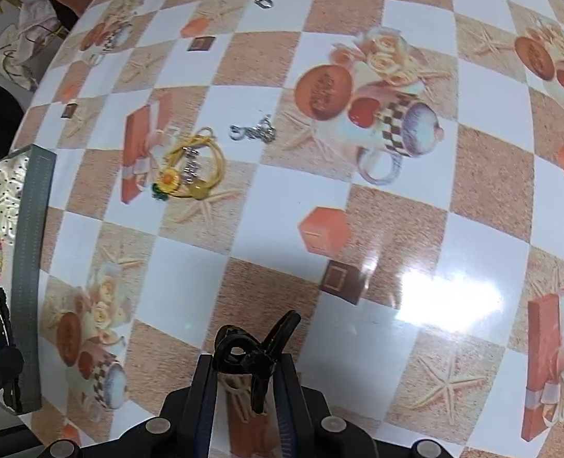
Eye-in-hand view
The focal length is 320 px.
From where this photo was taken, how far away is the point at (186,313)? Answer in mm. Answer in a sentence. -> Along the camera's viewing axis, the point at (186,313) is 208 mm out.
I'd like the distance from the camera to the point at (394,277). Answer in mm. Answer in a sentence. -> The point at (394,277) lies at roughly 180 mm from the camera.
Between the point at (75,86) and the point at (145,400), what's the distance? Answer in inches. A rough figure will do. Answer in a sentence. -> Between the point at (75,86) and the point at (145,400), the distance is 14 in.
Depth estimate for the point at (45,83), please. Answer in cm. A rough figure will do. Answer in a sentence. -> From where the picture was taken, the point at (45,83) is about 34 cm away.
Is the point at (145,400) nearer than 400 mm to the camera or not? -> Yes
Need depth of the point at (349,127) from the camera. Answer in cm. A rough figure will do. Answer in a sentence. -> Along the camera's viewing axis, the point at (349,127) is 21 cm out.
